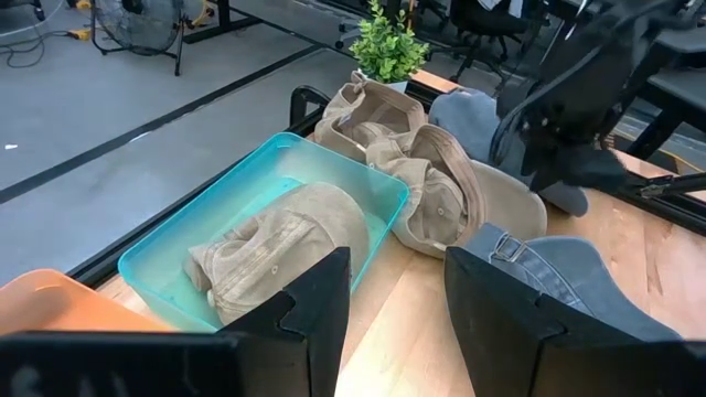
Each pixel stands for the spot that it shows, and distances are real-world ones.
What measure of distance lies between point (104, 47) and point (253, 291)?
289.5 centimetres

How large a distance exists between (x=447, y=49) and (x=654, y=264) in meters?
3.06

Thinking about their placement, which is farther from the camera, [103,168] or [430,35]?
[430,35]

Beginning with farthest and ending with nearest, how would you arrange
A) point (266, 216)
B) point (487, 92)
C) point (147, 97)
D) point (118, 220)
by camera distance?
point (487, 92) → point (147, 97) → point (118, 220) → point (266, 216)

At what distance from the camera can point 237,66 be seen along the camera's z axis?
258.3cm

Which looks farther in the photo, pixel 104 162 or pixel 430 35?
pixel 430 35

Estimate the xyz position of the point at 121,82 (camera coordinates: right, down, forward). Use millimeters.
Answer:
(-1447, -738, 2183)

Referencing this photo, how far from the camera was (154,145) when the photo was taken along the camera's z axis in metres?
1.82

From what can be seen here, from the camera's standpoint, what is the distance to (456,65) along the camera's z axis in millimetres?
3152

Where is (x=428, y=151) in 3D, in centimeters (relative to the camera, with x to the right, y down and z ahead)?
(10.3, -7.1, 50.9)

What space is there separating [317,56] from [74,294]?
291.5cm

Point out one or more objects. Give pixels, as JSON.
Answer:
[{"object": "bin", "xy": [373, 239]}]

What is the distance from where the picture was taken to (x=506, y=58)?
3.18 meters

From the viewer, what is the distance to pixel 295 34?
10.329ft

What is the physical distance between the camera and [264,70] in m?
2.62

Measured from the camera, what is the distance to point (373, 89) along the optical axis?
0.57 metres

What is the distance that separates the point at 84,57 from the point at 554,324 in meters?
3.02

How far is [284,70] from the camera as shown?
267.4cm
